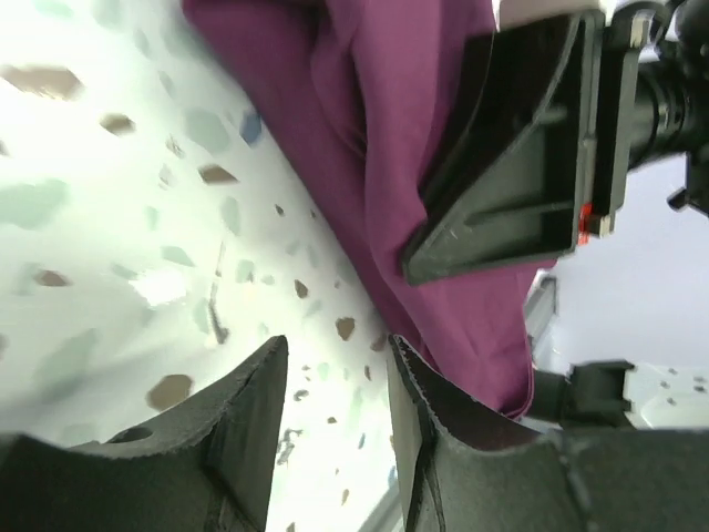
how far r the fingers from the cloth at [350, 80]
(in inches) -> 3.6
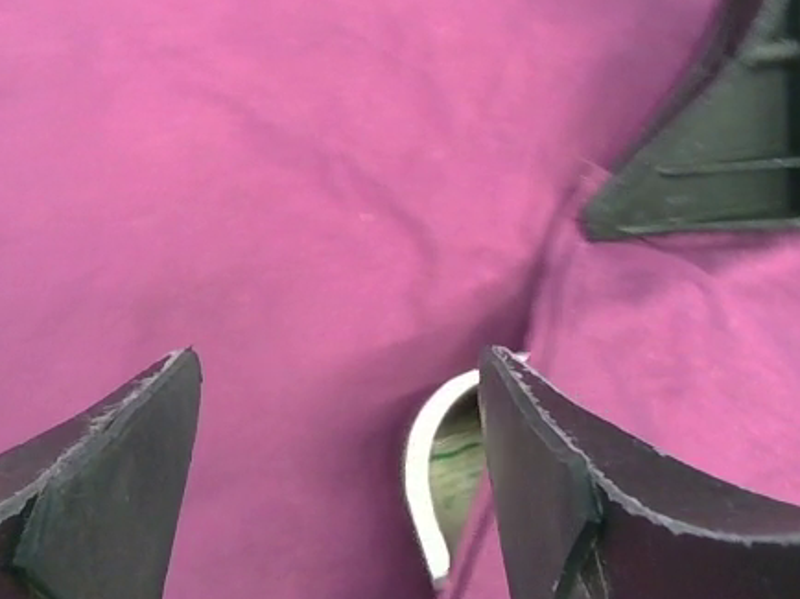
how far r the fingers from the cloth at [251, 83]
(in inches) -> 5.6
